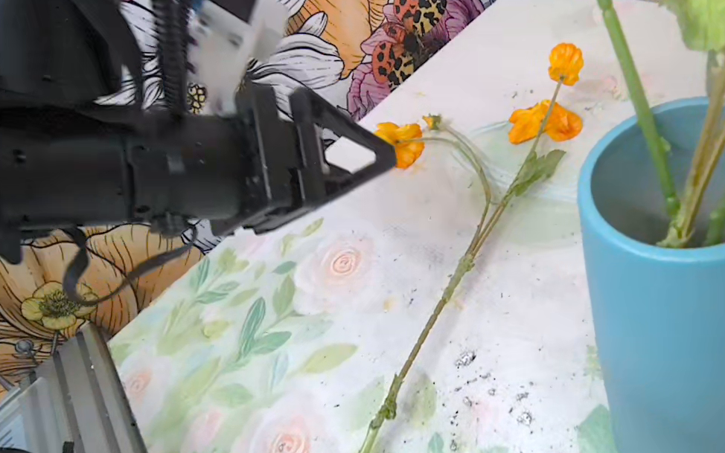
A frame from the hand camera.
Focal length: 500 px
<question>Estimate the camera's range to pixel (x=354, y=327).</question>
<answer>Pixel (x=354, y=327) sits 47.1 centimetres from the camera.</answer>
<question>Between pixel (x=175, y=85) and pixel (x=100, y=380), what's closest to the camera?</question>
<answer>From the camera's viewpoint, the closer of pixel (x=175, y=85) and pixel (x=100, y=380) is pixel (x=175, y=85).</answer>
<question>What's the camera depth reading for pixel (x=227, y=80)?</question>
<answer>From where the picture was taken, pixel (x=227, y=80) is about 35.2 centimetres away.</answer>
